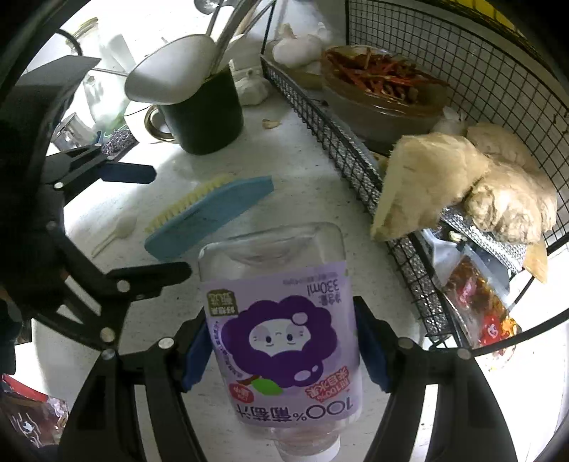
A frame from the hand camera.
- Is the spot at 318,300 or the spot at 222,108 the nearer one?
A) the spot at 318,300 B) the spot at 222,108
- A
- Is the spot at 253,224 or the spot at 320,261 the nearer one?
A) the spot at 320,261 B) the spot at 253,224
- A
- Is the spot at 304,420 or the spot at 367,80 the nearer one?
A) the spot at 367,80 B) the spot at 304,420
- B
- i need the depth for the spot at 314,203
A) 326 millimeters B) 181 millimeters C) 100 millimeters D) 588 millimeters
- B
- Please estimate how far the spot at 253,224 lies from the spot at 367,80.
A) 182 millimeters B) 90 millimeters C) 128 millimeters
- A
